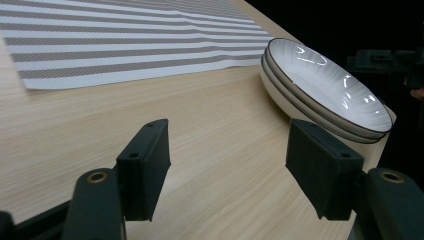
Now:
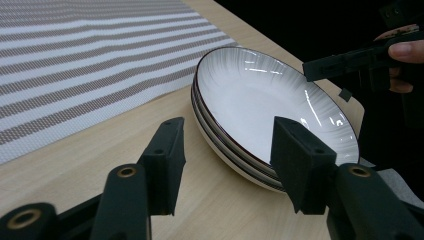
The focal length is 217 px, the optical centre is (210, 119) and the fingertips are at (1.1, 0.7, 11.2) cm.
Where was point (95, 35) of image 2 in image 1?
[185, 21]
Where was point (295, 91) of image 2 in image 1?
[337, 82]
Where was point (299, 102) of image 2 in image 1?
[341, 88]
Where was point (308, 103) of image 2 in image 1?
[346, 93]
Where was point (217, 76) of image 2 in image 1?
[277, 58]
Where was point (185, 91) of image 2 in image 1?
[251, 68]
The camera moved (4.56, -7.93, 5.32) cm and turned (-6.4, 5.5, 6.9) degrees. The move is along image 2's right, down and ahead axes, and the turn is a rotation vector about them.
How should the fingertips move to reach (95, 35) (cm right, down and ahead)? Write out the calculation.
Match in image 1: (185, 21)
Lens distortion: small
Without the rotation = (185, 21) rotated by (6.4, -5.5, -6.9) degrees = (147, -7)
Parallax in x = 147 - 95 = 52 px
Pixels from centre = 147 - 210 = -63 px
Depth = (focal length · move right - pixels from centre · move ahead) / parallax = (217 · 4.56 - (-63) · 5.32) / 52 = (989.52 - (-335.16)) / 52 = 1324.68 / 52 = 25.5 cm
Right of the camera ≈ -13.7 cm
Down from the camera ≈ -9.9 cm
Offset = (right, down, depth) - fingertips = (-13.7, -9.9, 25.5) - (1.1, 0.7, 11.2) = (-14.8, -10.6, 14.3) cm
Between the fingers? no
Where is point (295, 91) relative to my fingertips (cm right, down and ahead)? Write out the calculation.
Match in image 1: (337, 82)
Lens distortion: small
Without the rotation = (337, 82) rotated by (6.4, -5.5, -6.9) degrees = (307, 45)
Parallax in y = 45 - 91 = -46 px
Pixels from centre = 45 - 119 = -74 px
Depth = (focal length · move down - pixels from centre · move ahead) / parallax = (217 · (-7.93) - (-74) · 5.32) / (-46) = (-1720.81 - (-393.68)) / (-46) = -1327.13 / (-46) = 28.9 cm
Right of the camera = (x - centre x) · depth / focal length = (295 - 210) · 28.9 / 217 = 11.3 cm
Down from the camera = (y - centre y) · depth / focal length = (91 - 119) · 28.9 / 217 = -3.7 cm
Offset = (right, down, depth) - fingertips = (11.3, -3.7, 28.9) - (1.1, 0.7, 11.2) = (10.2, -4.4, 17.7) cm
Between the fingers? no
